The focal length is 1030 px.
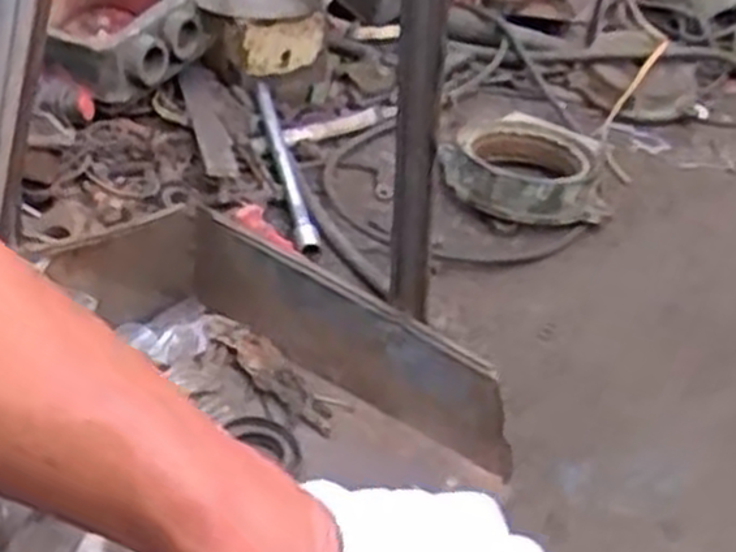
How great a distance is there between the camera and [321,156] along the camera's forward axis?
3.361 feet

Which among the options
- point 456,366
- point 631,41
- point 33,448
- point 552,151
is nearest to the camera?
point 33,448

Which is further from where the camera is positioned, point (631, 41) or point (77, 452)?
point (631, 41)

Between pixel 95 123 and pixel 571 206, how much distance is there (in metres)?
0.44

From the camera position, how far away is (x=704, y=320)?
33.84 inches

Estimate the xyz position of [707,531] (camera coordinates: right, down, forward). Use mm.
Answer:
(235, 177, 693)

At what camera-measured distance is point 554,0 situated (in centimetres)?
127.6

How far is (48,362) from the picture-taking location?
12.86 inches

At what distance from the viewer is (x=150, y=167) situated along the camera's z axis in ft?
3.11

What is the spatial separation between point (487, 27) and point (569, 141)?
266 millimetres

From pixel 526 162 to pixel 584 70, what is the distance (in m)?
0.21

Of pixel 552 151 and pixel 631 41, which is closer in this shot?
pixel 552 151

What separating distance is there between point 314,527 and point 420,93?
0.32m

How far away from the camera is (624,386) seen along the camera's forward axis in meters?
0.80

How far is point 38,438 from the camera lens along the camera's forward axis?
326mm

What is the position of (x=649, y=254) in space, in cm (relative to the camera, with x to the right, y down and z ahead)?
(25.4, -1.7, 93.8)

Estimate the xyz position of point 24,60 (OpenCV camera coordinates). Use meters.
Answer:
(-0.125, -0.077, 0.386)

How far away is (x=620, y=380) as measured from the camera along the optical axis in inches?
31.78

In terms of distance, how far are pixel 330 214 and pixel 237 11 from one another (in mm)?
244

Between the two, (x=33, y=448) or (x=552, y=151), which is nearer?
(x=33, y=448)

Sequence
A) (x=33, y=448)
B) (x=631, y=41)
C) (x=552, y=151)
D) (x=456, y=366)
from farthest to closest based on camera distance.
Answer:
1. (x=631, y=41)
2. (x=552, y=151)
3. (x=456, y=366)
4. (x=33, y=448)

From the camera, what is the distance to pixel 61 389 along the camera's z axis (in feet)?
1.07

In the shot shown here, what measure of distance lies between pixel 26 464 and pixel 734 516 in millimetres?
536
